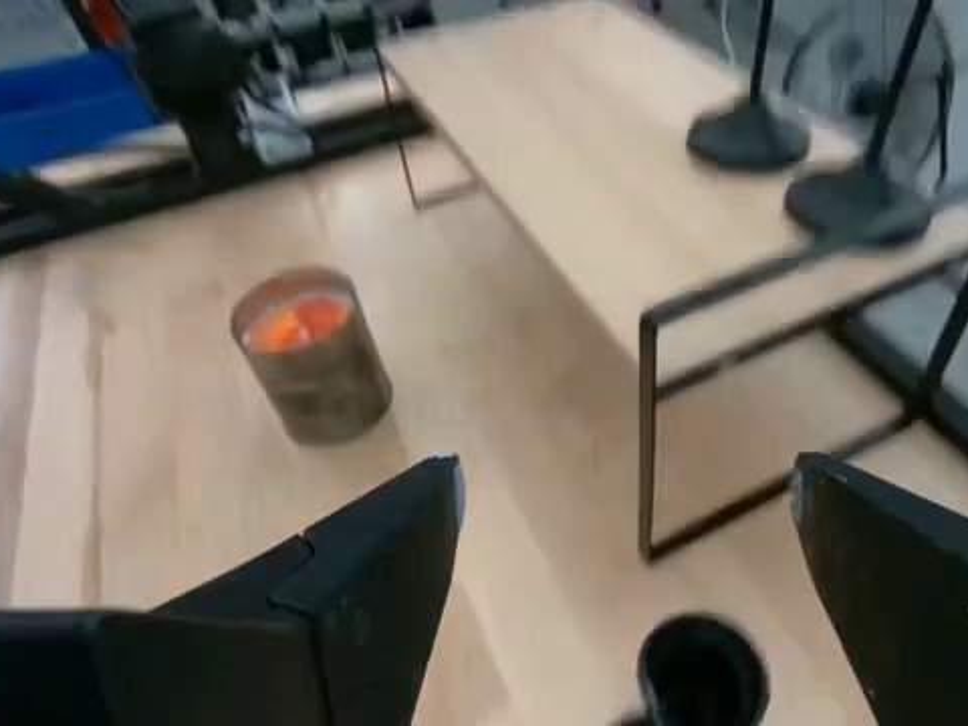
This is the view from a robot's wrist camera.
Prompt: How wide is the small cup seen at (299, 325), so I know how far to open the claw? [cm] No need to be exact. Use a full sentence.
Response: Side to side, the width of the small cup seen at (299, 325) is about 7 cm.

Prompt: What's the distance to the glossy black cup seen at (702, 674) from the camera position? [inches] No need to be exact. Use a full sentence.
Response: The distance between the lens and the glossy black cup seen at (702, 674) is 7 in.

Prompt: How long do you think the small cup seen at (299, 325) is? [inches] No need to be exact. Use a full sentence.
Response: The longest measurement of the small cup seen at (299, 325) is around 4 in.

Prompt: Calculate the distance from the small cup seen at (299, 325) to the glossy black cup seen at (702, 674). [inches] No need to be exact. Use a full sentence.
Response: The small cup seen at (299, 325) and the glossy black cup seen at (702, 674) sit about 13 in from each other.

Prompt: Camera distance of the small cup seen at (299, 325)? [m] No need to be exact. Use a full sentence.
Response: The small cup seen at (299, 325) is at a depth of 0.41 m.

